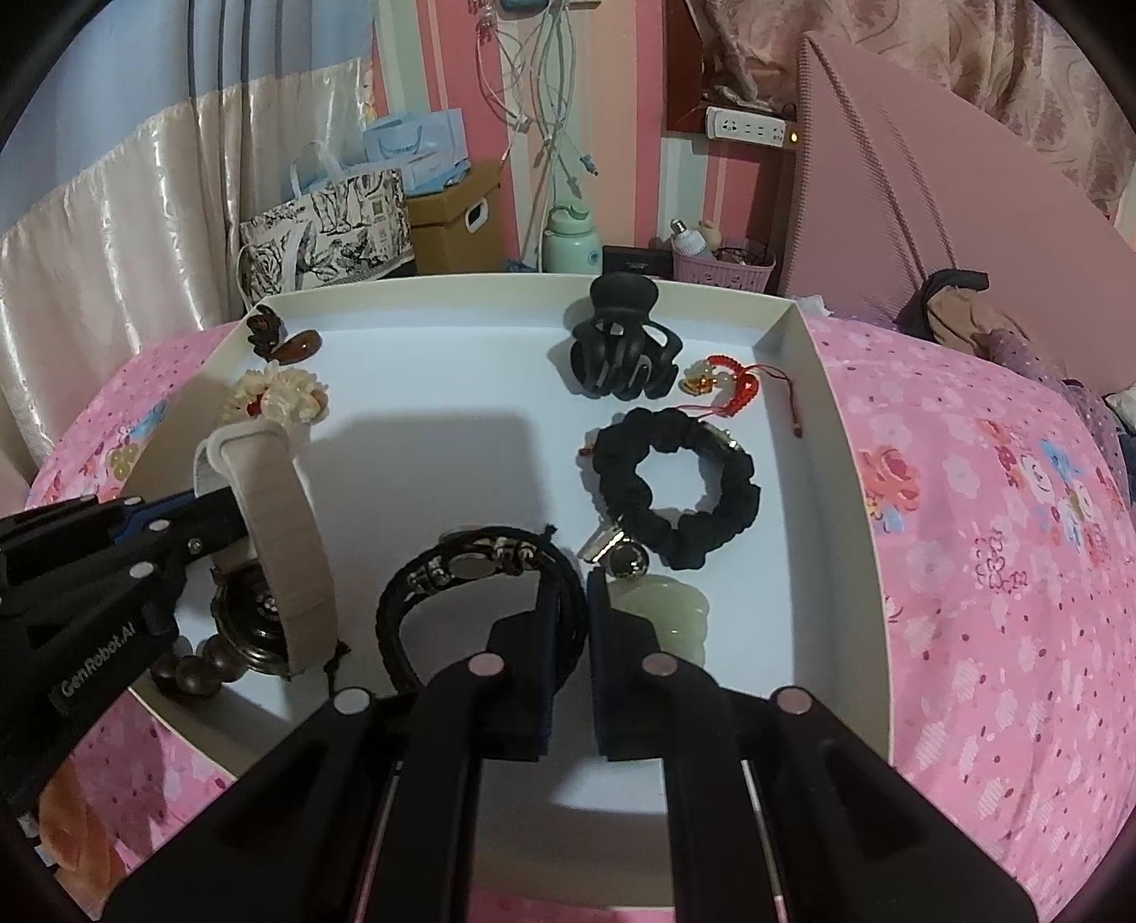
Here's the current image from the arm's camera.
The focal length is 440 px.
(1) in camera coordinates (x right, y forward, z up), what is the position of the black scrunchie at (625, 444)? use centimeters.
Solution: [2.1, 16.2, 0.8]
